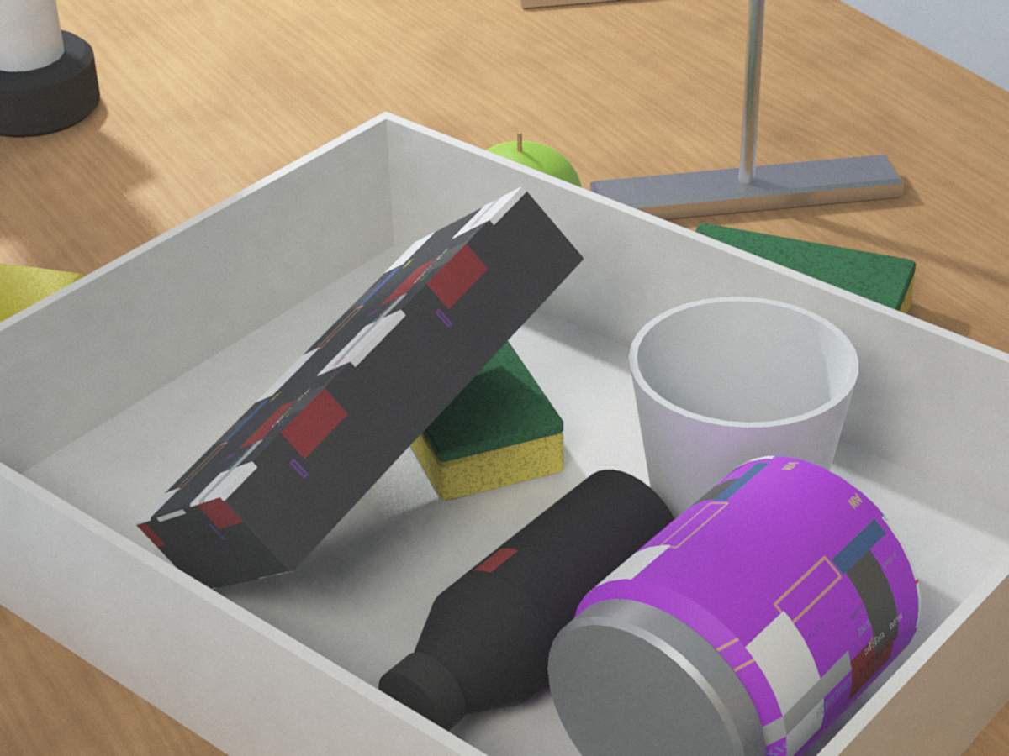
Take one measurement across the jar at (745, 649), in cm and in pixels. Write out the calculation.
Real size ≈ 8.7 cm
Endpoints: (652, 539), (819, 737)
Apparent size = √((819 − 652)² + (737 − 539)²) = 259 px
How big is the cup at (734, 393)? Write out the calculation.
Real size ≈ 8.7 cm
Endpoints: (640, 423), (857, 356)
Apparent size = √((857 − 640)² + (423 − 356)²) = 227 px
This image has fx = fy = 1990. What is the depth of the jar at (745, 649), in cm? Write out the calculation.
Distance from the camera = focal length × real size / apparent size = 1990 × 8.7 / 259 = 66.8 cm
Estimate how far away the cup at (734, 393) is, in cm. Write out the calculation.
Distance from the camera = focal length × real size / apparent size = 1990 × 8.7 / 227 = 76.3 cm
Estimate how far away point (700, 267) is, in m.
0.869
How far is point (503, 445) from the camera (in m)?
0.826
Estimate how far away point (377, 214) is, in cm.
98.3
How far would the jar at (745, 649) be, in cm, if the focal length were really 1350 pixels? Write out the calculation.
Distance from the camera = focal length × real size / apparent size = 1350 × 8.7 / 259 = 45.3 cm
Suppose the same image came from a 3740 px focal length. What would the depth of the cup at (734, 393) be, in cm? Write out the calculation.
Distance from the camera = focal length × real size / apparent size = 3740 × 8.7 / 227 = 143.3 cm
